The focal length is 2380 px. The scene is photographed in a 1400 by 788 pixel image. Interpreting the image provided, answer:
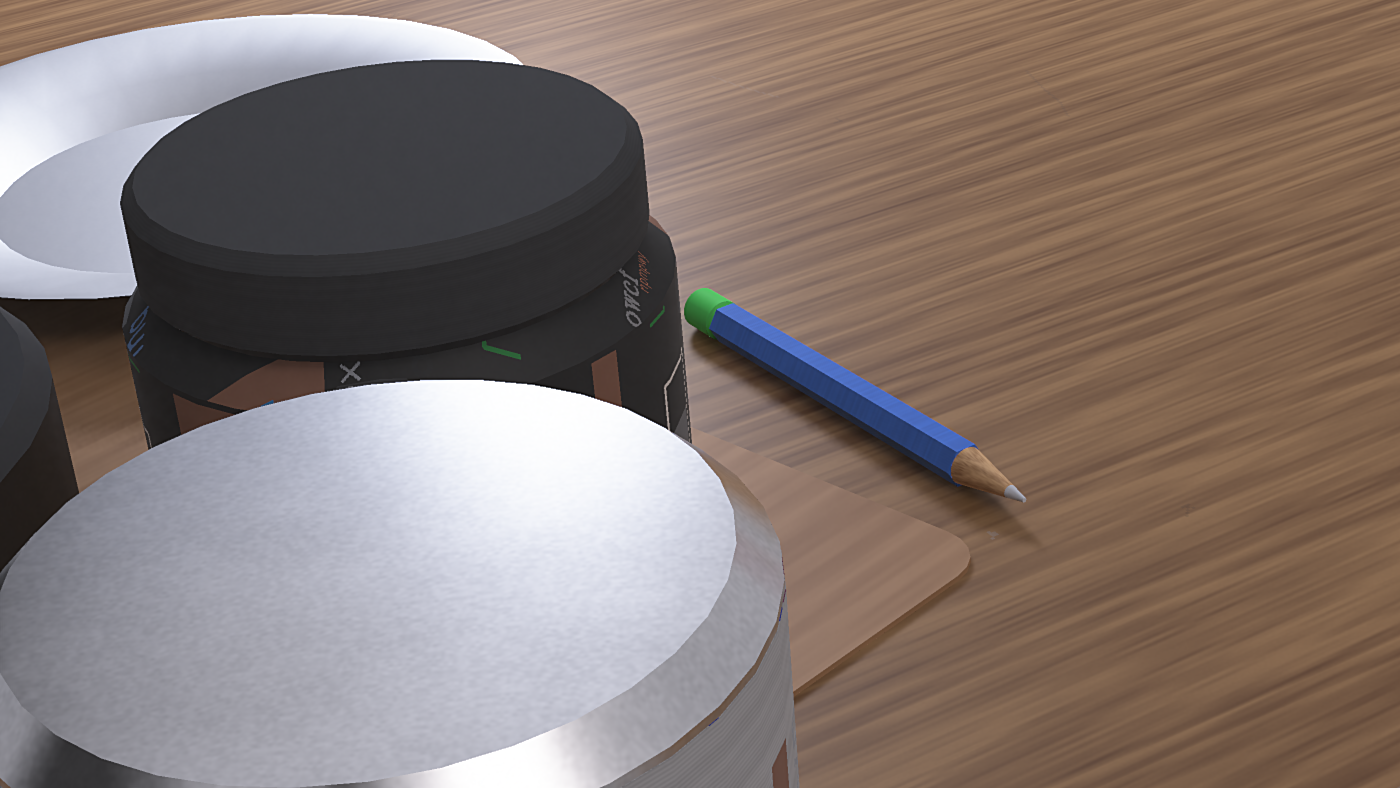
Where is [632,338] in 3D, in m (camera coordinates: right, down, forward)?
(-0.009, -0.007, 0.313)

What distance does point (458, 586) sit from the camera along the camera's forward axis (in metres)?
0.207

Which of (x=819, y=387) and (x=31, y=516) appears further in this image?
(x=819, y=387)

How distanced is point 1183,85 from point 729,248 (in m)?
0.136

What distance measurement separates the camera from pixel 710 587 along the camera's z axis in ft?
0.669

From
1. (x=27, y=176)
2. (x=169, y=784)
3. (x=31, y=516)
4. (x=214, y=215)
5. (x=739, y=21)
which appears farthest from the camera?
(x=739, y=21)

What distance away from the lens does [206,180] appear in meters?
0.317

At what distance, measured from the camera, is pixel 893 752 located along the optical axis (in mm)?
361

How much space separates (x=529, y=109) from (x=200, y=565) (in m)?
0.131

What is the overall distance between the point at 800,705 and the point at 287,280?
12.1cm

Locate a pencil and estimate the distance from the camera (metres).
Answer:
(847,394), 0.446 metres

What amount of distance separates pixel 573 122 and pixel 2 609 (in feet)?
0.446

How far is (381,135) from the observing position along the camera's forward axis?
12.84 inches

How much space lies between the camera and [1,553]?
39.1 cm

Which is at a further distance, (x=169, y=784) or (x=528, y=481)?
(x=528, y=481)

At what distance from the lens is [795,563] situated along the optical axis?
0.407 m

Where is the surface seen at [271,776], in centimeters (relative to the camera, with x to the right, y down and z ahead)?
(-3.3, 3.0, 18.5)

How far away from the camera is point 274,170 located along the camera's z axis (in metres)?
0.318
